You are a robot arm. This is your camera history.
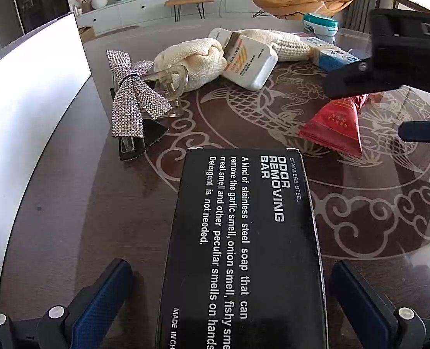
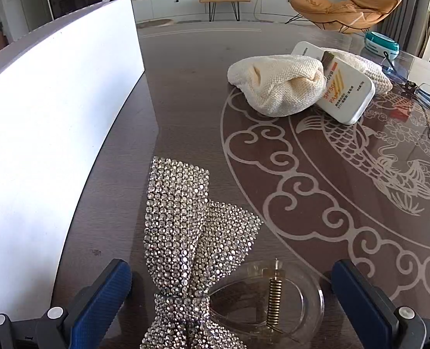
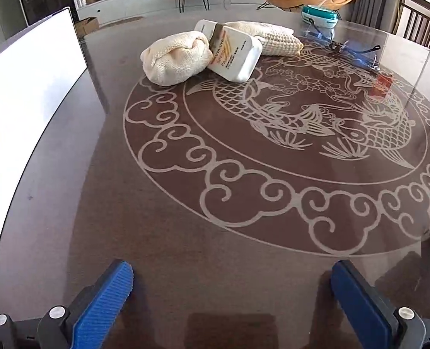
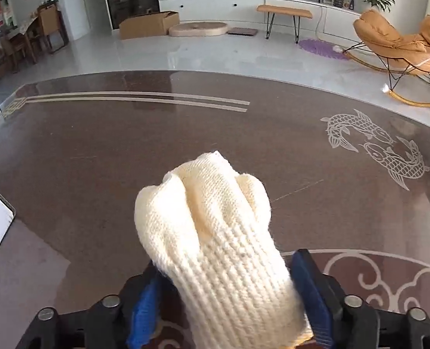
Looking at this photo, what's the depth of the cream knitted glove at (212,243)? Approx. 93 millimetres.
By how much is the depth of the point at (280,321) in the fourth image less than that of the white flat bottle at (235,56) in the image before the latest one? 123 millimetres.
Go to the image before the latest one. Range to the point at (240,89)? Approx. 208 millimetres.
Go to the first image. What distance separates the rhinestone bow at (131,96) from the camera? Approx. 144 millimetres.
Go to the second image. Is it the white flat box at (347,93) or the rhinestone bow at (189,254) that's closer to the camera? The rhinestone bow.
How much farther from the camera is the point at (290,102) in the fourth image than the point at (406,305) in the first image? 132 millimetres.
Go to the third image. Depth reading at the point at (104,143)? Approx. 175 millimetres.
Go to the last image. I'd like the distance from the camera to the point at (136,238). Approx. 132 millimetres.
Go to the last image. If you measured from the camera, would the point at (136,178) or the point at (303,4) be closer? The point at (136,178).
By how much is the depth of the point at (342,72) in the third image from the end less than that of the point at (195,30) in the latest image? 1844 millimetres.
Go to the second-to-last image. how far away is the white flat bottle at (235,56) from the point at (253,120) Approx. 71 millimetres.
